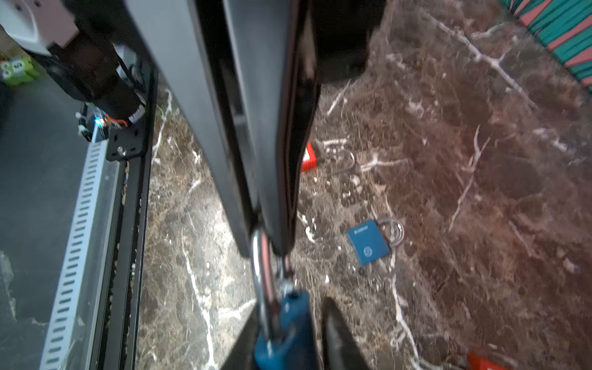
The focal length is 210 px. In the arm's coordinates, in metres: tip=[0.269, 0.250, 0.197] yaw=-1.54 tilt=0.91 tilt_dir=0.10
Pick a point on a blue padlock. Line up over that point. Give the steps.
Blue padlock: pixel (287, 336)
Going straight down, the gripper lands at: (291, 309)
Error right in the picture ~ 0.001 m
Error up in the picture ~ -0.007 m
Picture right, in the arm's axes = (cos(yaw), sin(yaw)) = (cos(-1.54), sin(-1.54)) = (0.031, -1.000)
Picture up, in the arm's axes = (-sin(yaw), cos(yaw)) = (1.000, 0.031)
Move = error right * picture right + error up * picture up = 0.001 * (0.031, -1.000) + (-0.007) * (1.000, 0.031) = (-0.007, -0.001) m
Goal = tip + move = (0.269, 0.250) + (-0.007, -0.001) = (0.262, 0.249) m
Distance to move = sqrt((-0.007)**2 + (-0.001)**2) = 0.007 m
Already lined up (within 0.02 m)? 0.007 < 0.02, so yes
